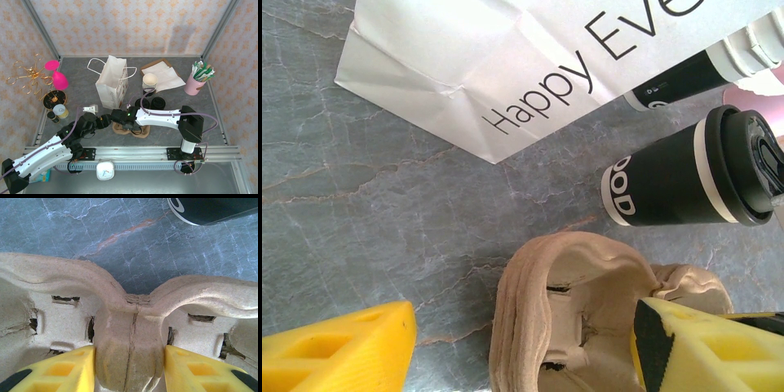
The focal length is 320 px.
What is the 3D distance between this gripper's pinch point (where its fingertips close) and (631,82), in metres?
0.105

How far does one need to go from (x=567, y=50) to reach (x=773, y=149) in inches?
7.50

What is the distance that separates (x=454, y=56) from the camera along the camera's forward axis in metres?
0.145

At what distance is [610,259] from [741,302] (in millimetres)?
344

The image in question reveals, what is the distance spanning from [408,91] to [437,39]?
4.4 centimetres

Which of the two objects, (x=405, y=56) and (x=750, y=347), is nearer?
(x=750, y=347)

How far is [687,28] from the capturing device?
4.37 inches

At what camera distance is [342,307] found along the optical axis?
16.0cm

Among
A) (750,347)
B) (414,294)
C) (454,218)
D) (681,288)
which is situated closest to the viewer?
(750,347)

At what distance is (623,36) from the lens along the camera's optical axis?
121 mm

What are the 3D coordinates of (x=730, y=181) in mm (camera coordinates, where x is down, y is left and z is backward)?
(-10, -134, -202)

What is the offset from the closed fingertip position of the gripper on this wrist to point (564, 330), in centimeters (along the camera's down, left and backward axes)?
(5.1, -2.8, -11.2)

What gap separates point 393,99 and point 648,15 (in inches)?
5.36

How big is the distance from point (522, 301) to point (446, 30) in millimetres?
124

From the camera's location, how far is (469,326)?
0.197 meters

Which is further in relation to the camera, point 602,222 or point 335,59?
point 602,222

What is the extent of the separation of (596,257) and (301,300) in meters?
0.155

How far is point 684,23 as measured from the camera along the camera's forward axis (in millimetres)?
110

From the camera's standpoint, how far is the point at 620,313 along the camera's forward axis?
20.6 cm

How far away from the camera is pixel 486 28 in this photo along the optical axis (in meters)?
0.131

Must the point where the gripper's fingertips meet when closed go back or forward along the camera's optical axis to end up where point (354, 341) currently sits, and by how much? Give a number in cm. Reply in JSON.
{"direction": "back", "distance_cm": 2.5}

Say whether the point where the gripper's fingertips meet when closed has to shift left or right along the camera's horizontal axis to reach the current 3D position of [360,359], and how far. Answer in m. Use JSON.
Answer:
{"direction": "left", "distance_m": 0.034}

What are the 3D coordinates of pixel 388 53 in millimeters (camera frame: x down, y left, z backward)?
(-66, 60, -146)

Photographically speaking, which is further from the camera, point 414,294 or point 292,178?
point 414,294

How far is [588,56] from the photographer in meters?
0.132

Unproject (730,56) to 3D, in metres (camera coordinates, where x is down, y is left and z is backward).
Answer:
(-0.118, -0.178, -0.268)

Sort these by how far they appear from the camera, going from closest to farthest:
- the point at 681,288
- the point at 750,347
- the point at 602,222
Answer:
1. the point at 750,347
2. the point at 681,288
3. the point at 602,222
